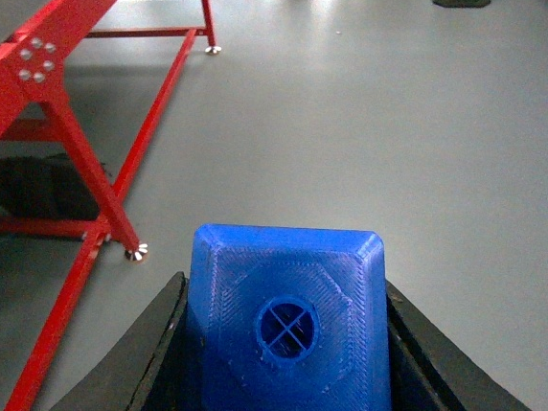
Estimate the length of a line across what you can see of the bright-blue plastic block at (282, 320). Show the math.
Physical size ≈ 4.0 cm
Edge pixels: (188, 316), (386, 325)
Size in pixels = sqrt((386 - 188)^2 + (325 - 316)^2) = 198 px
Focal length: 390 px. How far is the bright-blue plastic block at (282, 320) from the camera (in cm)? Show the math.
Depth = focal length * physical size / size in pixels = 390 * 4.0 / 198 = 7.9 cm
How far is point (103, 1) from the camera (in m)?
1.014
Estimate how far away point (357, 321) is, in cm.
7.5
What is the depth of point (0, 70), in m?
0.683
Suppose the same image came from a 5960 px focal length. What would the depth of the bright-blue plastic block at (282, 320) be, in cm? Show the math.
Depth = focal length * physical size / size in pixels = 5960 * 4.0 / 198 = 120.4 cm
